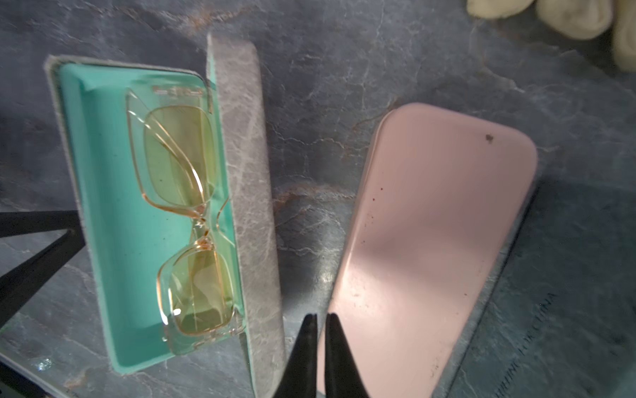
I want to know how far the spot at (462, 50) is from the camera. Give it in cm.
12.3 centimetres.
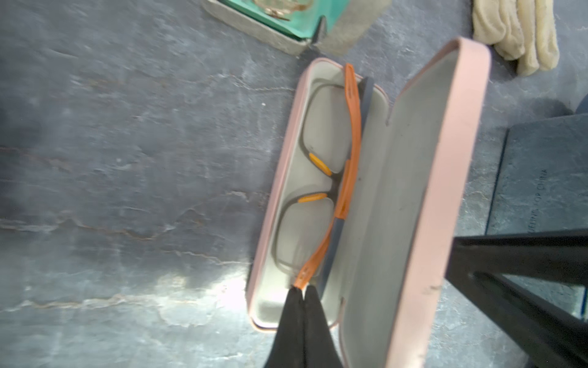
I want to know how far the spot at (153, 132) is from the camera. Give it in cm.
11.5 centimetres.
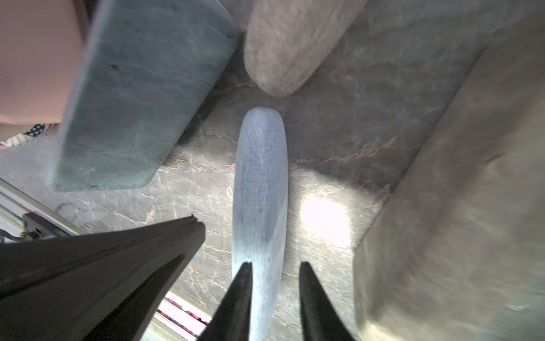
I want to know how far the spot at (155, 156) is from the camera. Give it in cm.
16.1 centimetres.
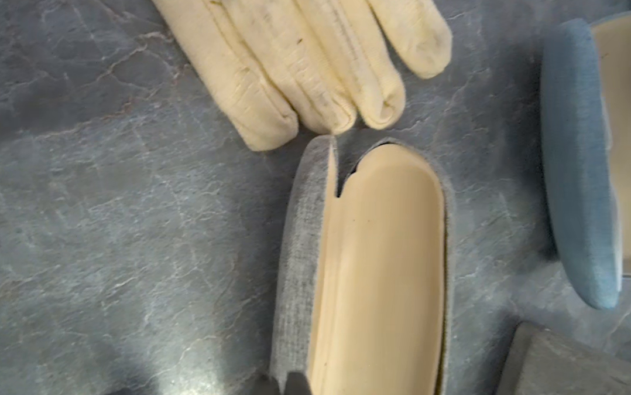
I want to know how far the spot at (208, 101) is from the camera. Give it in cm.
17.7 centimetres.
